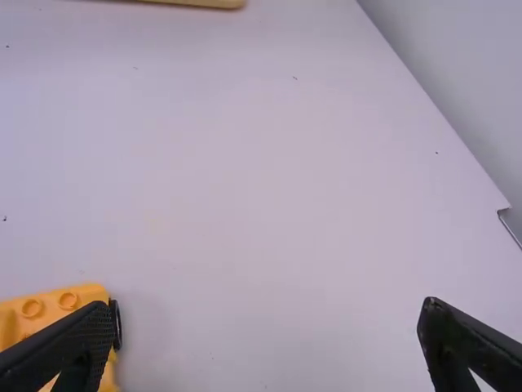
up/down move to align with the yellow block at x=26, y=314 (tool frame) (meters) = down 0.045
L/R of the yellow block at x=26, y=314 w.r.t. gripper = left
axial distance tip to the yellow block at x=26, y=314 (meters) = 0.044
